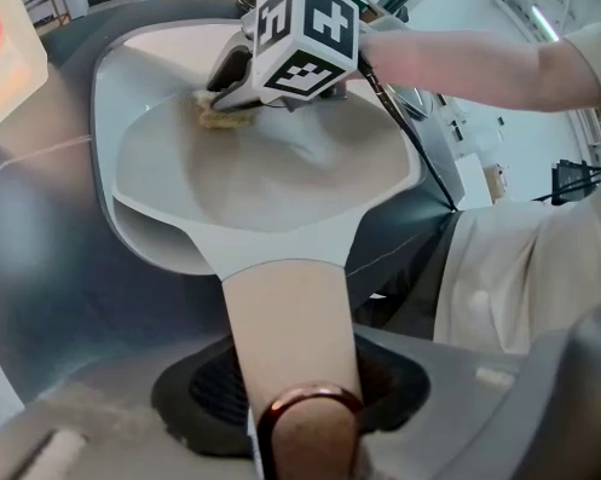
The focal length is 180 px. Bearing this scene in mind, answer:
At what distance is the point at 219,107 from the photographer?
0.176 metres

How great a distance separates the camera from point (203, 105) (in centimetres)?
19.0

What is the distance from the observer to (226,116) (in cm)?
20.9

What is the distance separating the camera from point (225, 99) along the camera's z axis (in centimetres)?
16.4

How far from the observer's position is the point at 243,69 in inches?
6.28
